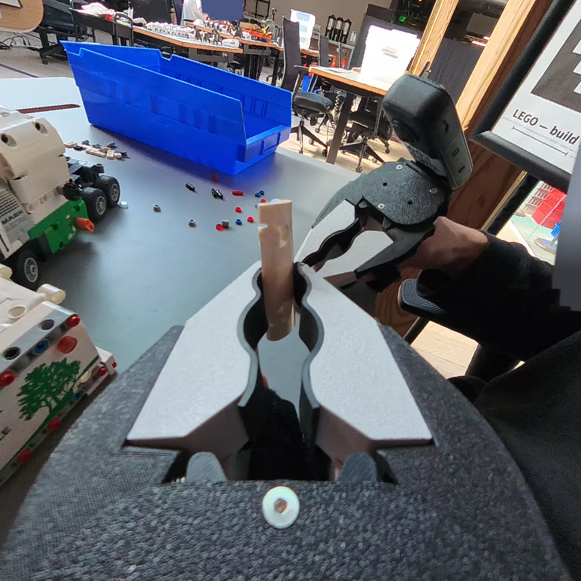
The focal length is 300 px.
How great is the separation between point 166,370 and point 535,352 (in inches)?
15.00

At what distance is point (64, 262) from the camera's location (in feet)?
0.81

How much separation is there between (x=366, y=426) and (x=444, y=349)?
153.7cm

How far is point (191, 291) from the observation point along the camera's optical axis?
25.6cm

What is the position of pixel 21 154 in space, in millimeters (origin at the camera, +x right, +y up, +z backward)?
(-171, 86, -190)

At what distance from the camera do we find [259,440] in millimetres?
167

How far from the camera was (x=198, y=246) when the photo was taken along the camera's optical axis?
30.8 centimetres

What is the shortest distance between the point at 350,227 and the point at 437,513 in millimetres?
238

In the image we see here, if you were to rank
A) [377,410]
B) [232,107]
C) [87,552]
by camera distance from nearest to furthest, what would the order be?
[87,552] → [377,410] → [232,107]

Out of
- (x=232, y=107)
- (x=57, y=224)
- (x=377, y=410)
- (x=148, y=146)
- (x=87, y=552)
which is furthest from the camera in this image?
(x=148, y=146)

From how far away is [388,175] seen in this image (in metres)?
0.27

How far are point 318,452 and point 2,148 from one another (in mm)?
260

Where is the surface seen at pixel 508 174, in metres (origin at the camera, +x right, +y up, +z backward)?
(0.474, 0.251, -0.671)

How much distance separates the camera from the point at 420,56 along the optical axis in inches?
166.91

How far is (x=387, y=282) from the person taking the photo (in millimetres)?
280

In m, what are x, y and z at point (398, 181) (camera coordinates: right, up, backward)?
(0.093, 0.094, -0.265)

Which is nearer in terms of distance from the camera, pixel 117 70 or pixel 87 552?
pixel 87 552

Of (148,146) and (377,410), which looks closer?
(377,410)

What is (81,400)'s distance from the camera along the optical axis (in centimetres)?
16.9

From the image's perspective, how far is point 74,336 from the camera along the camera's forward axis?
5.59 inches

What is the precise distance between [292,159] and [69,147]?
0.36 meters

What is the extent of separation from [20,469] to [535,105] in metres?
0.73

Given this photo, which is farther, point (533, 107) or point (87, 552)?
point (533, 107)
